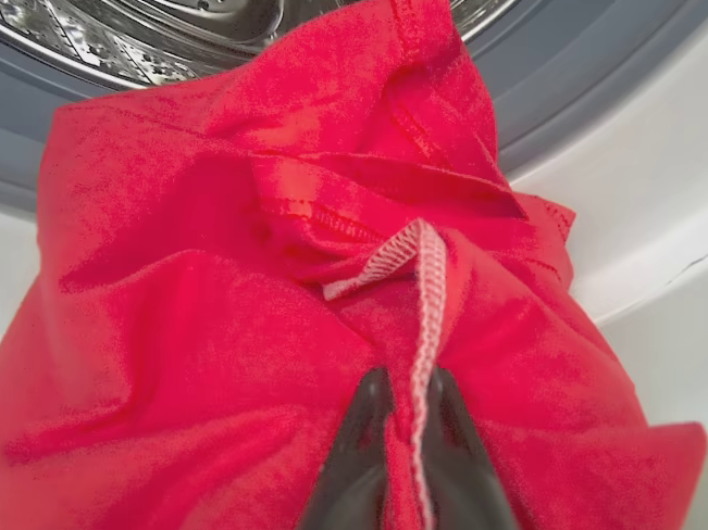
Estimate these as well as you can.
Work out how far pixel column 618, row 282 is from the camera's viewpoint. about 8.4 inches
Is pixel column 705, row 327 or pixel column 603, row 65 the nearer one? pixel column 603, row 65
From this vantage point, how far off is pixel column 658, row 77? about 6.5 inches
Depth estimate for pixel column 625, row 26, please. about 5.9 inches
If I'm looking through this camera, how far away is pixel column 512, row 114? about 6.8 inches
Please report the distance between the lens and pixel column 700, row 109. about 6.8 inches
Estimate the true distance between pixel column 603, row 65 and pixel column 512, row 114. about 1.2 inches
